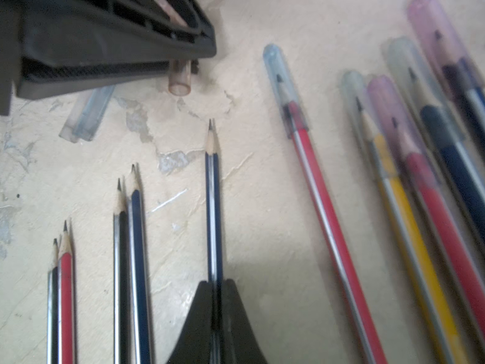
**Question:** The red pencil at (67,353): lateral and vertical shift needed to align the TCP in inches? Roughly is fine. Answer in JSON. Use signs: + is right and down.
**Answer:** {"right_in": -3, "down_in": 2}

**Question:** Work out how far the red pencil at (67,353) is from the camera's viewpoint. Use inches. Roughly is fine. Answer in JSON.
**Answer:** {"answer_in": 4}

